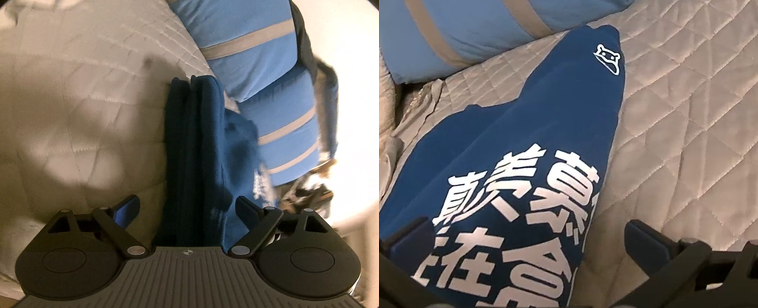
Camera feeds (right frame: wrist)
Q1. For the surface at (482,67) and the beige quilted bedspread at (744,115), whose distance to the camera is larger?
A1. The surface at (482,67) is further away.

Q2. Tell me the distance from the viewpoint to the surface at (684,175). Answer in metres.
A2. Roughly 0.212 m.

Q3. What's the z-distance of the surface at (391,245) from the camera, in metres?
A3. Looks like 0.091 m.

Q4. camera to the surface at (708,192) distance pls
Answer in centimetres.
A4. Close to 19.4 cm.

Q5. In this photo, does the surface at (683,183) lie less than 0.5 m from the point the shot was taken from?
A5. Yes.

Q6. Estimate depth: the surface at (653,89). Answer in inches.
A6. It's 10.9 in away.

